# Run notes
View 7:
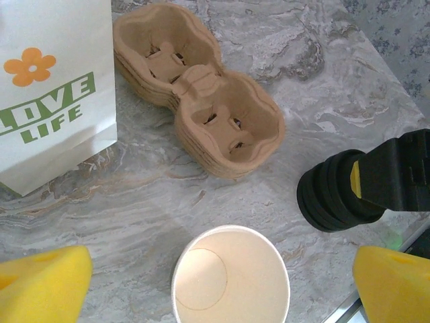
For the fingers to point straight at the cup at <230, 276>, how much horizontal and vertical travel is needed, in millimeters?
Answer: 11 mm right; 159 mm down
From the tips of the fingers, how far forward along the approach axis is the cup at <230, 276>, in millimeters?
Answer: about 132 mm
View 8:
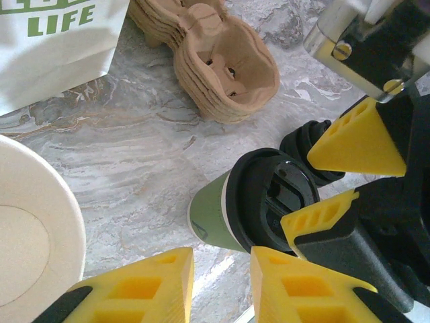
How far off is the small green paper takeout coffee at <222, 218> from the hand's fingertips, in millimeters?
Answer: about 105 mm
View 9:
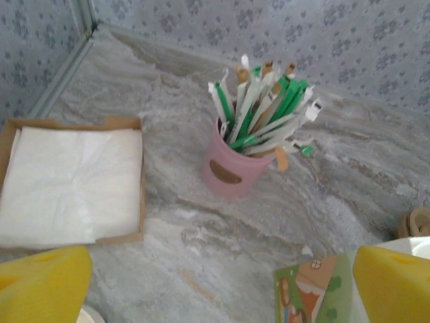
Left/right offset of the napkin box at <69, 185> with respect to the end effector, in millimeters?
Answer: 240 mm left
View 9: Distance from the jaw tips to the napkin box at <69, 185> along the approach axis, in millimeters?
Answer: about 288 mm
